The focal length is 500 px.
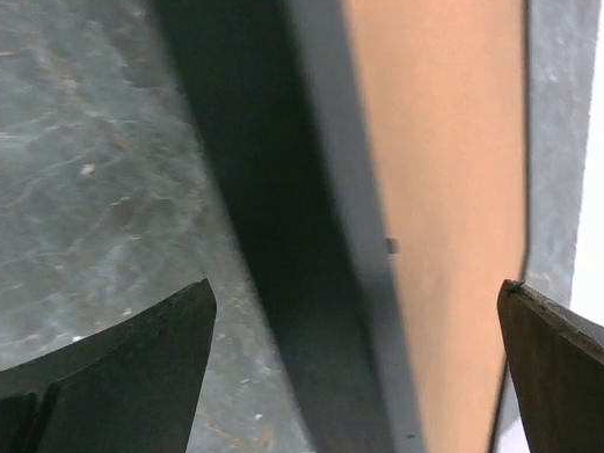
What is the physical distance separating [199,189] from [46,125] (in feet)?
0.24

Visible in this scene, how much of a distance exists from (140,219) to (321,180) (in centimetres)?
17.2

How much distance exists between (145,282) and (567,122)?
16.66 inches

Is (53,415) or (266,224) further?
(266,224)

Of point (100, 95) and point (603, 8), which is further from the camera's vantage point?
point (603, 8)

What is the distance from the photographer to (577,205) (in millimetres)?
540

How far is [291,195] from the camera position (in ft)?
0.32

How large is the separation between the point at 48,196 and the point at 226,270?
0.10 meters

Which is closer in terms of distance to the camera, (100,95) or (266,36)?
(266,36)

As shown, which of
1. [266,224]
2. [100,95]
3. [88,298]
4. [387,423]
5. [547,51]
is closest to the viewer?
[266,224]

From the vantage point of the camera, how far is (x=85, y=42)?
21.4cm

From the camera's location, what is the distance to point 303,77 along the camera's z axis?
8.6 cm

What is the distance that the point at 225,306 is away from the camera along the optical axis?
0.948 ft

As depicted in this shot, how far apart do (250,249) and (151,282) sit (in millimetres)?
166

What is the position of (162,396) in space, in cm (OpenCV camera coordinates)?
(-3.0, 3.7, 11.3)

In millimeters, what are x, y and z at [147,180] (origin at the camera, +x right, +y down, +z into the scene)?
(-71, -21, 244)

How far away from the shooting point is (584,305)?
2.024 ft

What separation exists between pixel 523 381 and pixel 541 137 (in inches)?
15.39

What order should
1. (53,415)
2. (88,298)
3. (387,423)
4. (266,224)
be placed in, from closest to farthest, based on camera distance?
1. (53,415)
2. (266,224)
3. (387,423)
4. (88,298)

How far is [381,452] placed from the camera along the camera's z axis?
0.13 meters

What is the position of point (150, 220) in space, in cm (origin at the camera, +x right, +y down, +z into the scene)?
(-7.2, -0.3, 25.0)

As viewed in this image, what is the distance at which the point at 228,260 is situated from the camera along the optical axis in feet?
0.92

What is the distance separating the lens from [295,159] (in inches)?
3.70
